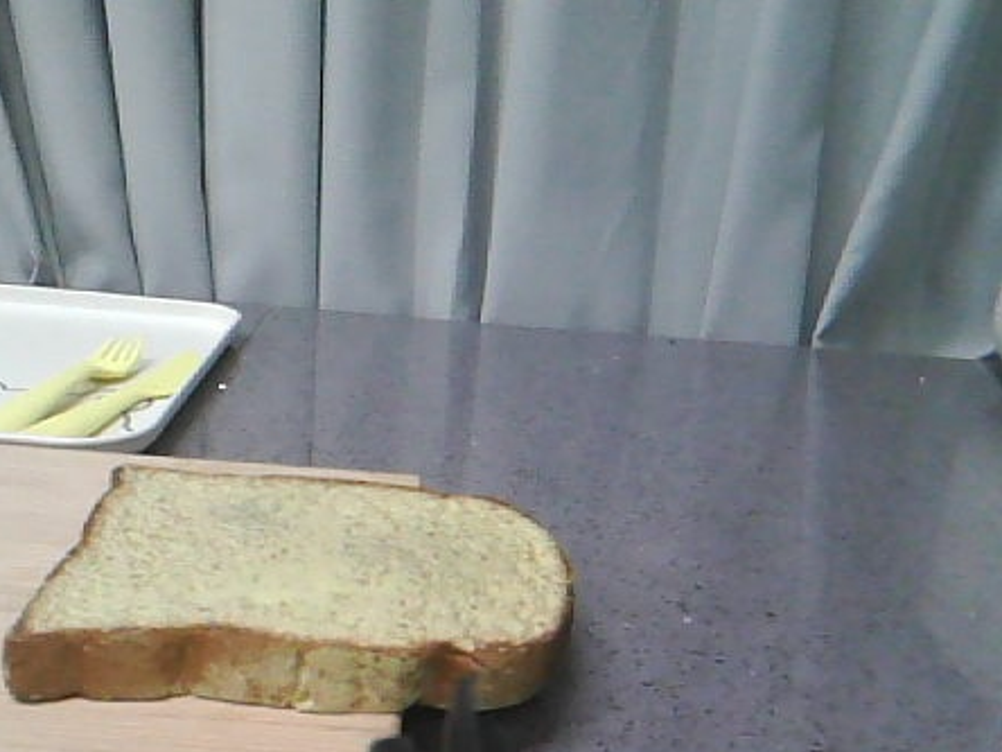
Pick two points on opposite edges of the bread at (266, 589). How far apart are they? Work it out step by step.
Physical size ≈ 14.0 cm
Edge pixels: (46, 582), (571, 599)
Size in pixels = sqrt((571 - 46)^2 + (599 - 582)^2) = 525 px
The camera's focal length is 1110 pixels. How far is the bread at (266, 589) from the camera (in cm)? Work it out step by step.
Depth = focal length * physical size / size in pixels = 1110 * 14.0 / 525 = 29.6 cm
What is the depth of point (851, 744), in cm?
30.6
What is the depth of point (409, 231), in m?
0.734
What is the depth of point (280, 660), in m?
0.271
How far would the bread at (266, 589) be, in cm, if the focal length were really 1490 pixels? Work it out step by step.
Depth = focal length * physical size / size in pixels = 1490 * 14.0 / 525 = 39.7 cm
